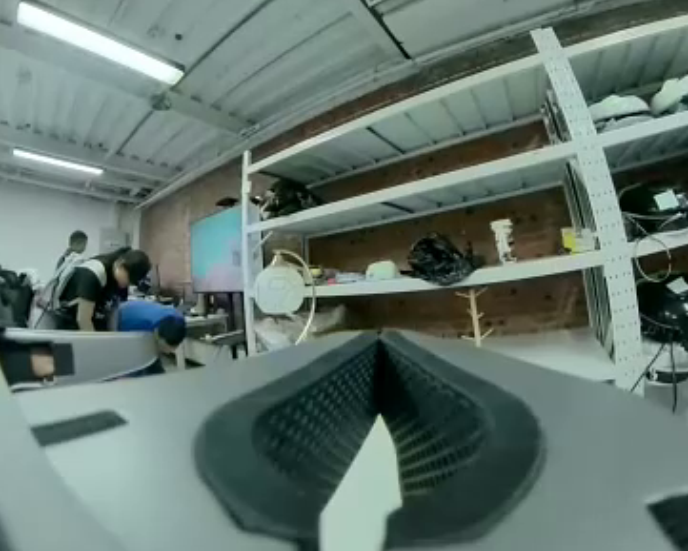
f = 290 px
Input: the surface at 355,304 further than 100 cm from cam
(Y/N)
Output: Y
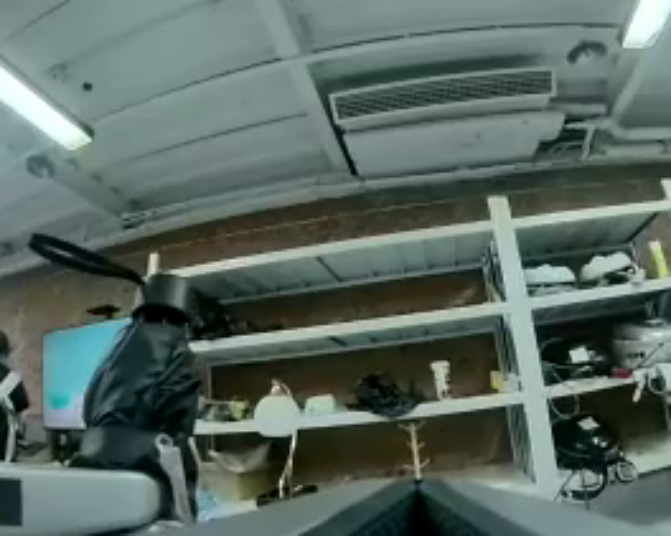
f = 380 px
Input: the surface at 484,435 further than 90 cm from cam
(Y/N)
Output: Y
